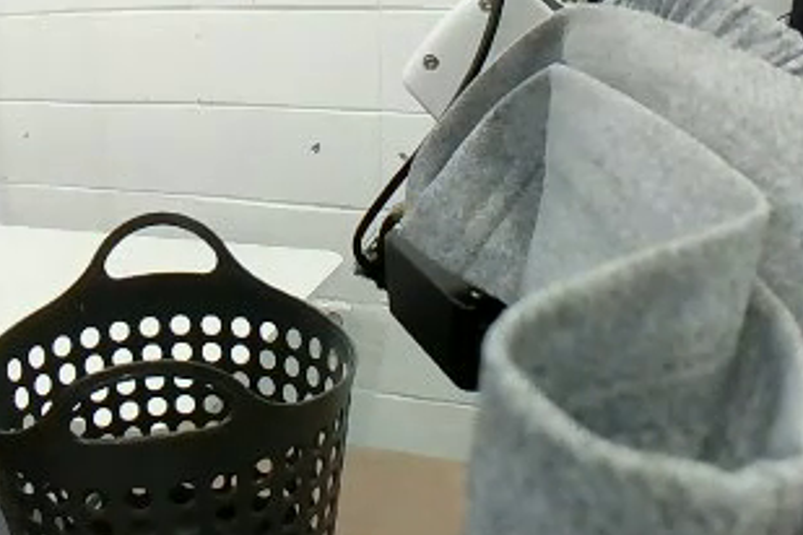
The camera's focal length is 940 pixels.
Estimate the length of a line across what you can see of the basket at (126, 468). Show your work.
Real span ≈ 20.6 cm
Opposite edges: (8, 519), (349, 391)
Apparent span = √((349 − 8)² + (519 − 391)²) = 364 px
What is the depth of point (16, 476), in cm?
46.4
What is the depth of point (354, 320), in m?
1.98
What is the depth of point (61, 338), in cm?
62.1
